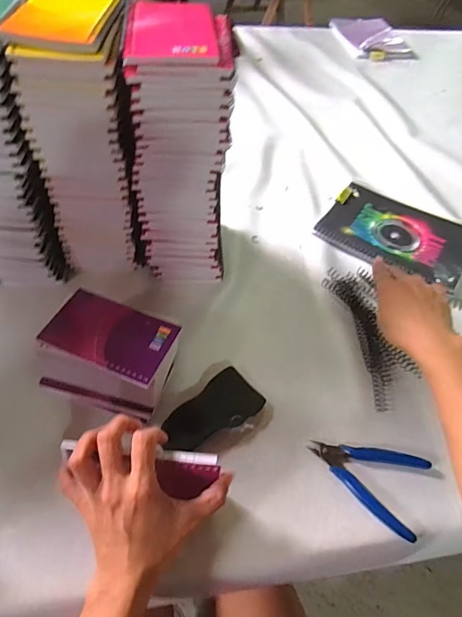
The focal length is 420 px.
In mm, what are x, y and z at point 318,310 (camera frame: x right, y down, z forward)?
(113, 4, 552)

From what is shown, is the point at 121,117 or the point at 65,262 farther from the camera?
the point at 65,262

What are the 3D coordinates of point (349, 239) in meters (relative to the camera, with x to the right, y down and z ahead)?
(0.177, -0.103, 0.641)

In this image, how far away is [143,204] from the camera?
47.6cm

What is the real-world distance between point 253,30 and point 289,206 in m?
0.659

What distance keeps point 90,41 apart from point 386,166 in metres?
0.575

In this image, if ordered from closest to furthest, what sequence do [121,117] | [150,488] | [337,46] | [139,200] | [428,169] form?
1. [150,488]
2. [121,117]
3. [139,200]
4. [428,169]
5. [337,46]

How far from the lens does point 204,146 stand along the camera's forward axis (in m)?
0.419

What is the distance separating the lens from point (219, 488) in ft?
1.165

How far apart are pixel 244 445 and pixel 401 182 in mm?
544

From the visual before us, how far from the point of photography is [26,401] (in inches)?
18.24

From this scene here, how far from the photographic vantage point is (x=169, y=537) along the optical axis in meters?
0.330

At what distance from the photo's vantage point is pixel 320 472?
1.418 ft

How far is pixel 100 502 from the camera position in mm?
328

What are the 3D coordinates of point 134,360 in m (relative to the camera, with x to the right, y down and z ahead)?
(-0.098, 0.053, 0.423)

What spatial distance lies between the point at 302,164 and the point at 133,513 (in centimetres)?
64.1

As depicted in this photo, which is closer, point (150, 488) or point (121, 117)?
point (150, 488)

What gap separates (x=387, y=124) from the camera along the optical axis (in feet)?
2.814

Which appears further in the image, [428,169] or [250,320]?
[428,169]

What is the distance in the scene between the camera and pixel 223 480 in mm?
361

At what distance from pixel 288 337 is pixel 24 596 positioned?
372 millimetres

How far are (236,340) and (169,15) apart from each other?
35.3cm

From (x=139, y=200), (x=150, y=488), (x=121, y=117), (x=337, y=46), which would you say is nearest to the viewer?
(x=150, y=488)
